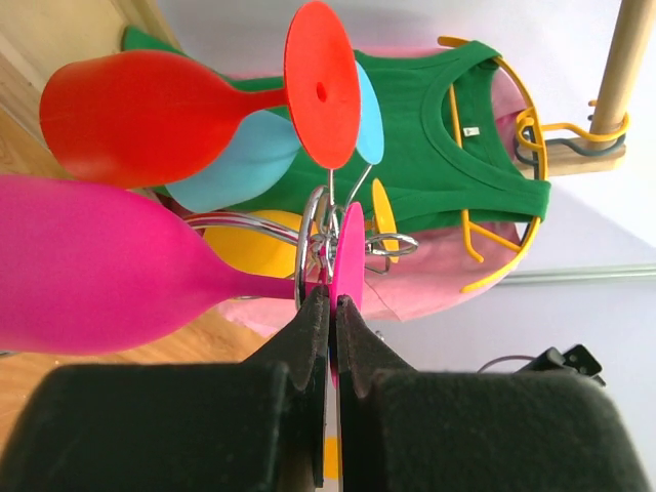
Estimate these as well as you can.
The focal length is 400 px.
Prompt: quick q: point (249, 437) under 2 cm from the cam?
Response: no

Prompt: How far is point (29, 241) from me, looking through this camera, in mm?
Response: 128 mm

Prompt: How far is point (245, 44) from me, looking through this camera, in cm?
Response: 62.1 cm

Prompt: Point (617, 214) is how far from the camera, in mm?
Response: 850 mm

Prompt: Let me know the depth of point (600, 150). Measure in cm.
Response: 43.1 cm

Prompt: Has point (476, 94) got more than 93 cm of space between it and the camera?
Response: no

